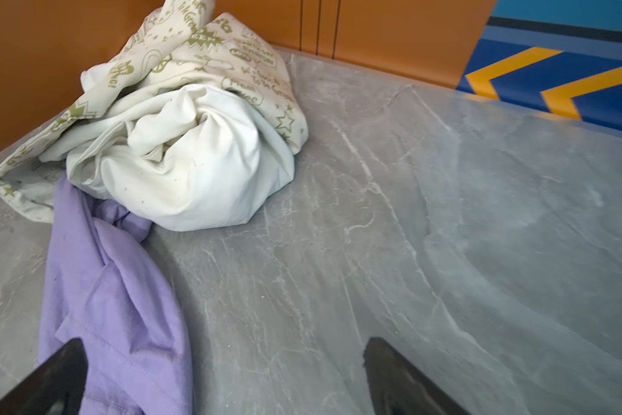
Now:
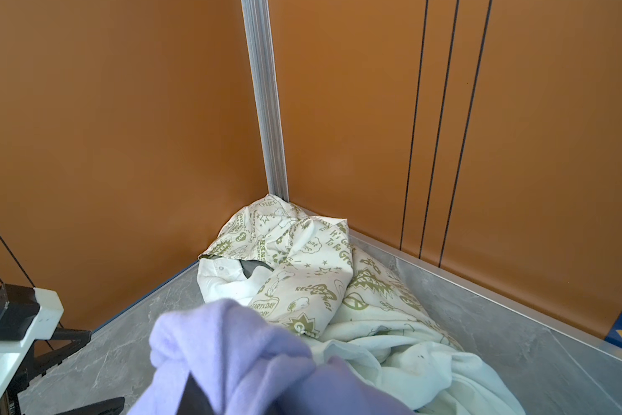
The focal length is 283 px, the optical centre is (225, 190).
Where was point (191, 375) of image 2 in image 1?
moved
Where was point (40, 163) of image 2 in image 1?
out of view
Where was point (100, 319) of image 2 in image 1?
out of view
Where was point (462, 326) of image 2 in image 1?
[338, 96]
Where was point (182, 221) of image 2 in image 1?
[59, 44]
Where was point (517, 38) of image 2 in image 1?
out of view
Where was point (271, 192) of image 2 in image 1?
hidden
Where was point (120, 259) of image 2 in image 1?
out of view
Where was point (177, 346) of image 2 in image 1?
moved
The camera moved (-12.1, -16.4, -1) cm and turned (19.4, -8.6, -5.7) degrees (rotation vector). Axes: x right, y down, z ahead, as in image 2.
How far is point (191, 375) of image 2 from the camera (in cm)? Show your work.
In image 1: it moved, so can't triangulate
Depth ≈ 7.6 cm
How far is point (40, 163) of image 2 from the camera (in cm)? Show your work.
In image 1: out of view, so can't triangulate
Depth ≈ 48.8 cm
